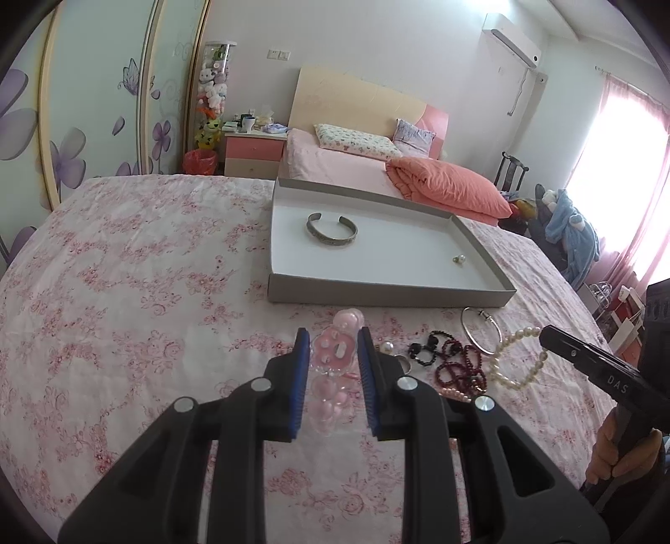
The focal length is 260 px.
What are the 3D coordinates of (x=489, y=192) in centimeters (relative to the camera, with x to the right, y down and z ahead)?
(91.9, -47.8, 127.1)

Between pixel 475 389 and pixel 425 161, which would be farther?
pixel 425 161

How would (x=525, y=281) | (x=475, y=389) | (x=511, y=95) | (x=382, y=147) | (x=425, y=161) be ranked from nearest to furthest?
(x=475, y=389)
(x=525, y=281)
(x=425, y=161)
(x=382, y=147)
(x=511, y=95)

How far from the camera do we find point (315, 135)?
1.85 meters

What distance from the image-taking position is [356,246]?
32.7 cm

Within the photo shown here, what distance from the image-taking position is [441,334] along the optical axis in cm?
25.0

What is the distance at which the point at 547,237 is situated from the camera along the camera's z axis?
4.977ft

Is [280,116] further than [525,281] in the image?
Yes

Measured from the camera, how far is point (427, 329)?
253mm

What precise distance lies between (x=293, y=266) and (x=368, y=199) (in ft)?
0.65

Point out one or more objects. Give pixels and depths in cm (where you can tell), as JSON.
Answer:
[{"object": "silver cuff bracelet", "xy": [331, 231]}, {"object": "pink bead bracelet", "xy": [335, 356]}, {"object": "pink bed", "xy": [356, 163], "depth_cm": 156.7}, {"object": "loose pearl", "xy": [385, 346]}, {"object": "thin silver bangle", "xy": [482, 331]}, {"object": "shallow white tray", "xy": [390, 289], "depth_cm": 23.7}]

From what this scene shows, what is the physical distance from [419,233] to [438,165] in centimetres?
118.0

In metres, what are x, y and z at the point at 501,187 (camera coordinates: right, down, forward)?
(1.830, -0.932, 2.261)

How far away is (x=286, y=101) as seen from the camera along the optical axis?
1.77 meters

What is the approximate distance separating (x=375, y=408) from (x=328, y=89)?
7.384 feet

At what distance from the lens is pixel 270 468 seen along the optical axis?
12.5 centimetres

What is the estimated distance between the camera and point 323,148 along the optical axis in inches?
65.14

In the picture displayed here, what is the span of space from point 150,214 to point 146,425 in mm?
266
